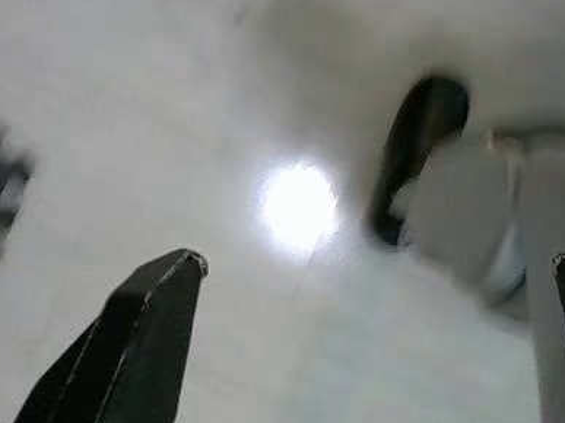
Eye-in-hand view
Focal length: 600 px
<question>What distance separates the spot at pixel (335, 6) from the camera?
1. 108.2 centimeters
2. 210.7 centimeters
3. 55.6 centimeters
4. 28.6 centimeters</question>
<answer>3.</answer>
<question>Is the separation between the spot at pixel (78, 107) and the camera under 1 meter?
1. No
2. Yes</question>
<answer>2.</answer>
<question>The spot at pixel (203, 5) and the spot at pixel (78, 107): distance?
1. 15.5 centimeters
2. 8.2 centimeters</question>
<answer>1.</answer>
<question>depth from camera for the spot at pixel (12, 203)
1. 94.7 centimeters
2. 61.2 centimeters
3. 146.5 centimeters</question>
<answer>2.</answer>
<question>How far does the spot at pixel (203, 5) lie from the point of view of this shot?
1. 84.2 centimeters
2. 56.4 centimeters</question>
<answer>2.</answer>
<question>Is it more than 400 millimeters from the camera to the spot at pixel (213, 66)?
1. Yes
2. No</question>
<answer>1.</answer>
